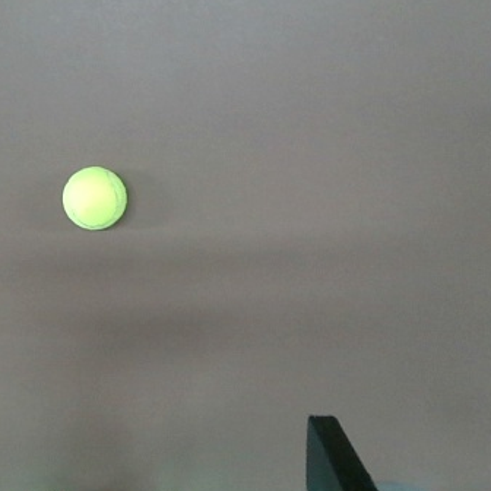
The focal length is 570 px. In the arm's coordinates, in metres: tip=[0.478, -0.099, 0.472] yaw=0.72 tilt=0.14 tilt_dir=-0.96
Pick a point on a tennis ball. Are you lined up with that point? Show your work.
Tennis ball: at (94, 192)
Where the gripper would land: (175, 172)
Offset right in the image ≈ -0.084 m
Offset up in the image ≈ -0.012 m
Image right, in the arm's axes = (cos(yaw), sin(yaw)) = (cos(0.72), sin(0.72)) = (0.752, 0.659)
Image up, in the arm's axes = (-sin(yaw), cos(yaw)) = (-0.659, 0.752)
Move = offset right · image right + offset up · image up = -0.084 · (0.752, 0.659) + (-0.012) · (-0.659, 0.752) = (-0.055, -0.064) m
New position = tip + move = (0.478, -0.099) + (-0.055, -0.064) = (0.423, -0.163) m
Distance to move = √((-0.055)² + (-0.064)²) = 0.084 m
Lined up (within 0.02 m)? 0.084 ≥ 0.02, so no
